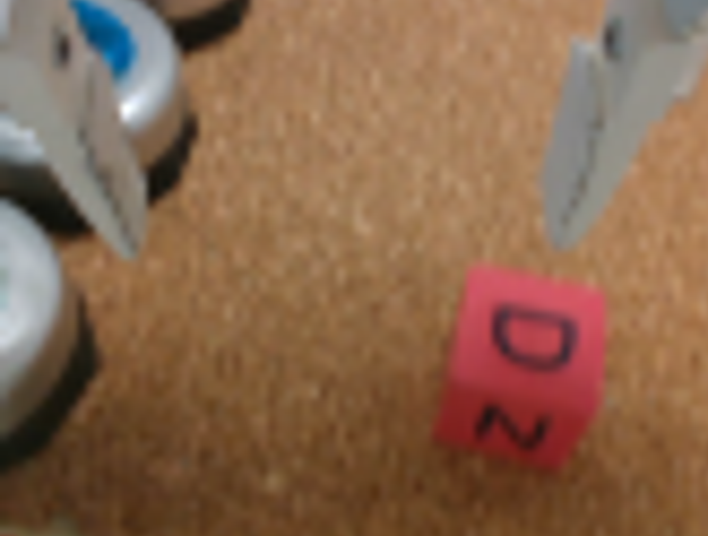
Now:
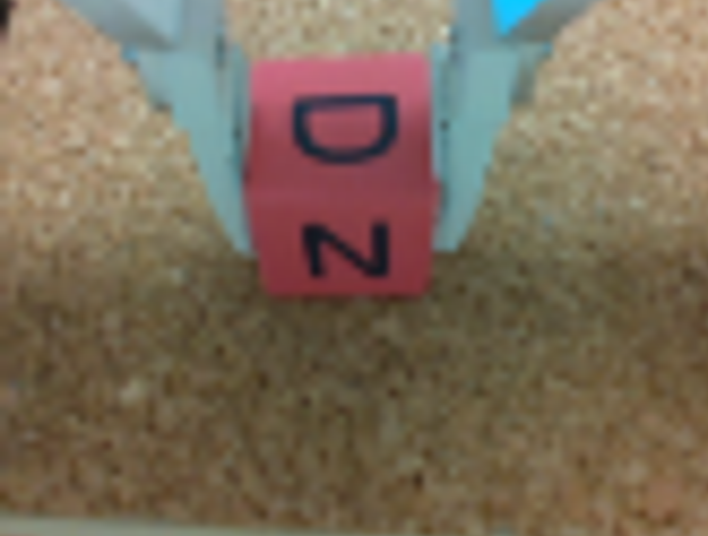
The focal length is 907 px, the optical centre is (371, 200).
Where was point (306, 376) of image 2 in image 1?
[407, 495]
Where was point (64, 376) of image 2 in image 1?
[221, 460]
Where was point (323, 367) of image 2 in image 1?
[421, 490]
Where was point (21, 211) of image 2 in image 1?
[195, 315]
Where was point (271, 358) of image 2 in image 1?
[381, 475]
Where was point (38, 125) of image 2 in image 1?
[213, 244]
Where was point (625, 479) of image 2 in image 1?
out of view
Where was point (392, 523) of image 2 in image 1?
out of view
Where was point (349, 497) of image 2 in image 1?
out of view
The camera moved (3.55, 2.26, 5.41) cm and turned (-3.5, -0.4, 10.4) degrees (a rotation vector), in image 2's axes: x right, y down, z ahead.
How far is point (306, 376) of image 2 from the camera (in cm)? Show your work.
In image 1: (407, 495)
Lens distortion: small
Corrected for the turn = (407, 495) rotated by (3.5, 0.4, -10.4) degrees = (459, 424)
Parallax in x = 459 - 306 = 153 px
Pixels from centre = 459 - 371 = 88 px
Depth = (focal length * move right - pixels from centre * move ahead) / parallax = (907 * 3.55 - 88 * 5.41) / 153 = (3219.85 - 476.08) / 153 = 2743.77 / 153 = 17.9 cm
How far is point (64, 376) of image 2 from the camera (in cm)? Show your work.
In image 1: (221, 460)
Lens distortion: small
Corrected for the turn = (221, 460) rotated by (3.5, 0.4, -10.4) degrees = (273, 423)
Parallax in x = 273 - 64 = 209 px
Pixels from centre = 273 - 371 = -98 px
Depth = (focal length * move right - pixels from centre * move ahead) / parallax = (907 * 3.55 - (-98) * 5.41) / 209 = (3219.85 - (-530.18)) / 209 = 3750.03 / 209 = 17.9 cm
